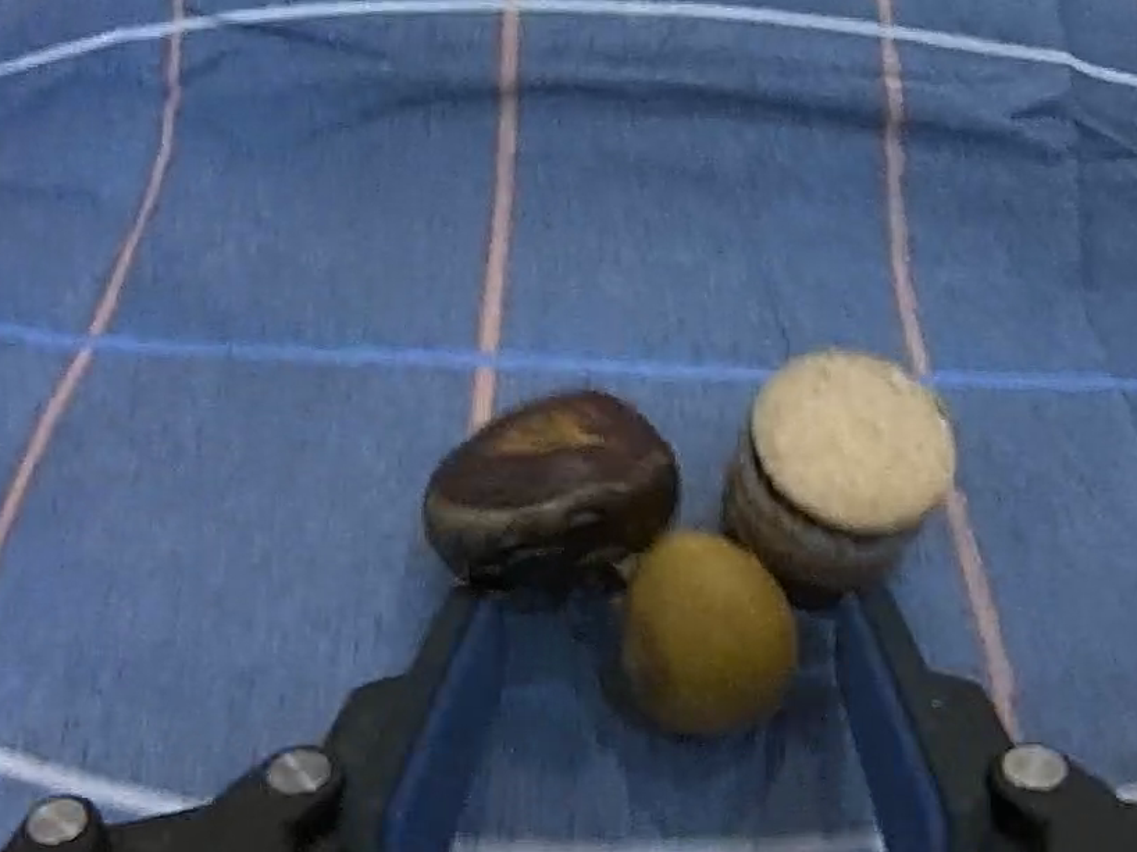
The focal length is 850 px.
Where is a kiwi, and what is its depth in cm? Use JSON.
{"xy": [708, 633], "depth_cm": 11.0}
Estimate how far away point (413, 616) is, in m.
0.128
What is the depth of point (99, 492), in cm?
13.2
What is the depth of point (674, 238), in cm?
18.5
